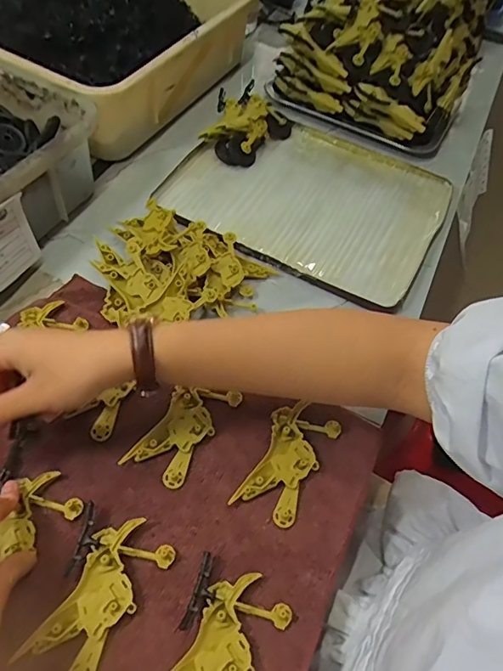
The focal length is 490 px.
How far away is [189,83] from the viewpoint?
62.5 cm

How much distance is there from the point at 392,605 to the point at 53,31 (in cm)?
71.9

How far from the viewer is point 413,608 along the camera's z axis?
0.287m

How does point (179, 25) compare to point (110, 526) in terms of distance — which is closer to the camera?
point (110, 526)

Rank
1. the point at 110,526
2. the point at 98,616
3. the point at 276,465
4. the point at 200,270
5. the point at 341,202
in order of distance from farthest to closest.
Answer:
1. the point at 341,202
2. the point at 200,270
3. the point at 276,465
4. the point at 110,526
5. the point at 98,616

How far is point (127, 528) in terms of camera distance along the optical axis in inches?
13.64

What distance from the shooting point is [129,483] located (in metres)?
0.372

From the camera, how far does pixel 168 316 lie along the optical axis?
17.28 inches

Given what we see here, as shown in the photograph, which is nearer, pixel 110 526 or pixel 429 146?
pixel 110 526

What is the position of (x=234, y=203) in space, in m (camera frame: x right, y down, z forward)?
(-0.020, -0.150, 0.551)

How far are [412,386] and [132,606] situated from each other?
23.5 cm

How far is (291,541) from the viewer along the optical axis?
359mm

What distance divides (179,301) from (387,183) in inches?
12.52

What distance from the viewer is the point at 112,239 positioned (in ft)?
1.676

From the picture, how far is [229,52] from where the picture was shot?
26.05 inches

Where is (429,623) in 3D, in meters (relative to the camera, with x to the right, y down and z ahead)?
(0.087, 0.140, 0.237)

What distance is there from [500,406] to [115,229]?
1.315 ft

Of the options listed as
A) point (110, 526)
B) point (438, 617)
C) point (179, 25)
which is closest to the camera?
point (438, 617)

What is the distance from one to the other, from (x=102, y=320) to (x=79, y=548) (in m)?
0.197

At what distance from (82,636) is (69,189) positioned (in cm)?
40.0

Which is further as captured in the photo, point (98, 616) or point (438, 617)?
point (98, 616)

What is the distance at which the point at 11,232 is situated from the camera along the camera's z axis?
443 mm

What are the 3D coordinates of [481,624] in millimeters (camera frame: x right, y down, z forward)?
(97, 122, 205)
